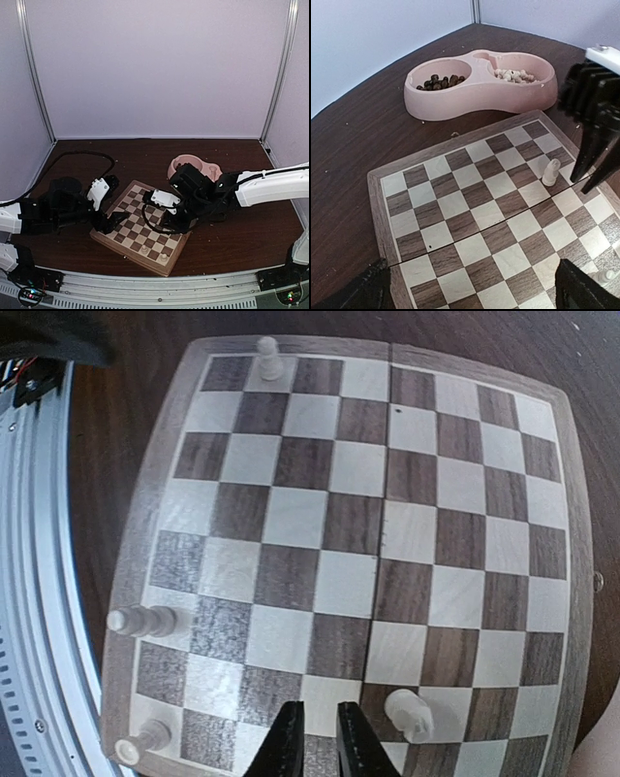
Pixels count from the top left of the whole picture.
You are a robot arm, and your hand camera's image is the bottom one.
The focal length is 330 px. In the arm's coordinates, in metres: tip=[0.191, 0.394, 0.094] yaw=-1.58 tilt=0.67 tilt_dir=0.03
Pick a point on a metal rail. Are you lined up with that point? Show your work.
Metal rail: at (39, 602)
Spot straight below the gripper: (323, 686)
Gap right in the picture ≈ -0.213 m
Gap up in the picture ≈ 0.034 m
Picture right, in the arm's axes = (cos(yaw), sin(yaw)) = (cos(-1.58), sin(-1.58)) = (-0.009, -1.000)
Picture up, in the arm's axes = (-sin(yaw), cos(yaw)) = (1.000, -0.009)
Move = gap right * picture right + gap up * picture up = -0.213 * (-0.009, -1.000) + 0.034 * (1.000, -0.009) = (0.036, 0.213) m
Target = tip + move = (0.191, 0.394) + (0.036, 0.213) = (0.227, 0.607) m
Distance to move = sqrt(0.036^2 + 0.213^2) = 0.216 m
Lined up (within 0.02 m)? 0.216 >= 0.02, so no
